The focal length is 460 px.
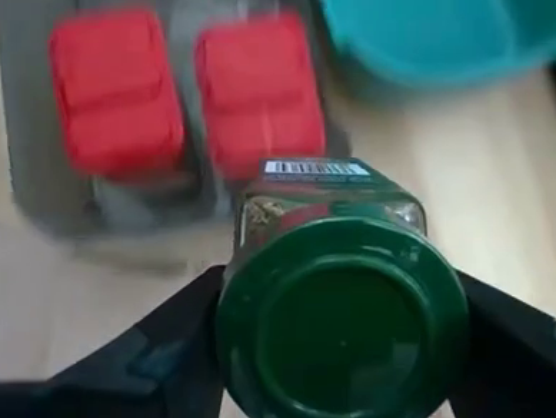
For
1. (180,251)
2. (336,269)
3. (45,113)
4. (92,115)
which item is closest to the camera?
(336,269)

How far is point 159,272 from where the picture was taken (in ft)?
0.833

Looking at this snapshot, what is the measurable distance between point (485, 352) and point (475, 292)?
1.5cm

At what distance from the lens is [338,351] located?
0.082 m

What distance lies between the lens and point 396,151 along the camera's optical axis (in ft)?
0.934

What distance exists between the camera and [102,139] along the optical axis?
18.9cm

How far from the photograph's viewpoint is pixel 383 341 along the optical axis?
0.082 m

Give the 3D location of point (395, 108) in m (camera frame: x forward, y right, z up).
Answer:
(0.287, 0.072, 0.062)

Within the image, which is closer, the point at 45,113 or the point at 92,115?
the point at 92,115

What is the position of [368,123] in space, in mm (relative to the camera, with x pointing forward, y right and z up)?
(286, 55, 52)

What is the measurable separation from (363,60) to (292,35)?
0.126 ft

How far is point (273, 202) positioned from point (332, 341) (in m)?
0.033

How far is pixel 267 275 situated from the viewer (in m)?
0.080

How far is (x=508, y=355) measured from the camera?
70mm

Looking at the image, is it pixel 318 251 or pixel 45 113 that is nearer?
pixel 318 251

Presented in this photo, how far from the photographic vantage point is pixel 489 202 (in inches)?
11.15

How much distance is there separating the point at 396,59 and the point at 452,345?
0.241m

